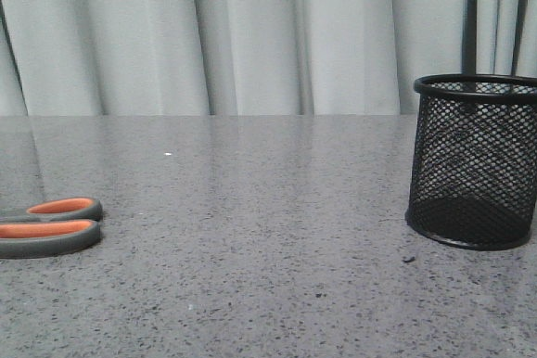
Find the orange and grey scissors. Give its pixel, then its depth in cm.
(59, 226), 30.2 cm
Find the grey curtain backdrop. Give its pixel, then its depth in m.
(58, 57), 0.638 m
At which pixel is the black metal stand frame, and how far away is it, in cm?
(468, 55), 76.5 cm
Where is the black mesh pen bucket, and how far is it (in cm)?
(480, 141), 26.3 cm
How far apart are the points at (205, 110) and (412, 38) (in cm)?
32.7
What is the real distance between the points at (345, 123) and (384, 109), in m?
0.06
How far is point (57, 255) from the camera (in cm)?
28.2
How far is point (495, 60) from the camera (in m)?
0.66
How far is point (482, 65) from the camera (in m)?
0.66
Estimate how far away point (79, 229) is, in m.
0.30
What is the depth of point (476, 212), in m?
0.28
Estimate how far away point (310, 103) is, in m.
0.72
